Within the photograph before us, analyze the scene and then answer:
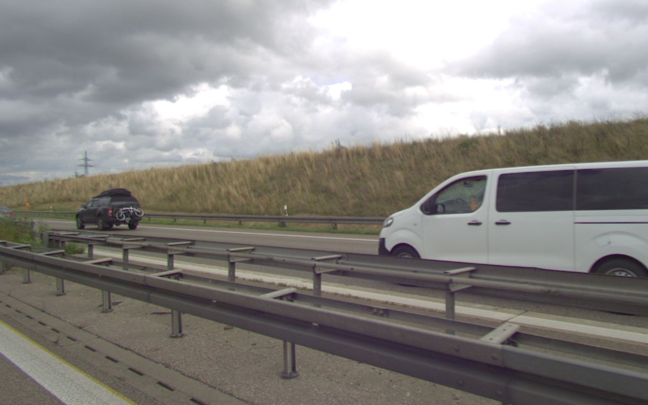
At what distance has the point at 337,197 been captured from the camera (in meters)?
33.5

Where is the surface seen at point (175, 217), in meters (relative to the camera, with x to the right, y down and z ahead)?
(-10.03, 0.94, 34.14)

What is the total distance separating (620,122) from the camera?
25452mm

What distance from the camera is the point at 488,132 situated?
31684 mm

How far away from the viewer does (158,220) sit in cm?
2531

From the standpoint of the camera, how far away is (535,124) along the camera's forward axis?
95.1 feet

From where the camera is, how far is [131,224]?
80.7 ft

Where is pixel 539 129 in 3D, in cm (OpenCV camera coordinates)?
(1344, -440, 2894)

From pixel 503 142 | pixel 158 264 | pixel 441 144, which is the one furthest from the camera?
pixel 441 144

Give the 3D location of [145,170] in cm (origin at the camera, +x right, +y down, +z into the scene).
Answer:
(-2411, -424, 6855)

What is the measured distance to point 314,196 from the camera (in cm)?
3565

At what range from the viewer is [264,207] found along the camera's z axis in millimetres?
37894

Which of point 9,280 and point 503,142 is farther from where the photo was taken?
point 503,142

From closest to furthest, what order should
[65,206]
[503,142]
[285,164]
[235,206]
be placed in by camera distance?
[503,142], [235,206], [285,164], [65,206]

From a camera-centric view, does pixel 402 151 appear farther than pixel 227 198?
No

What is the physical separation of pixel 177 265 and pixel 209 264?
2.28 feet

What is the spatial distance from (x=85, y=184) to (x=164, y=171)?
920 inches

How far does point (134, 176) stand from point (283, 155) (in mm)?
29896

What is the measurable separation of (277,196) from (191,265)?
90.2 ft

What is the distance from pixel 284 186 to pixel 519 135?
18993 mm

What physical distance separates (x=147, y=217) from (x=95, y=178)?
210 feet

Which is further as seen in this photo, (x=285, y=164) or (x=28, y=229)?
(x=285, y=164)

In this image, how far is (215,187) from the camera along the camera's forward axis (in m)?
48.0
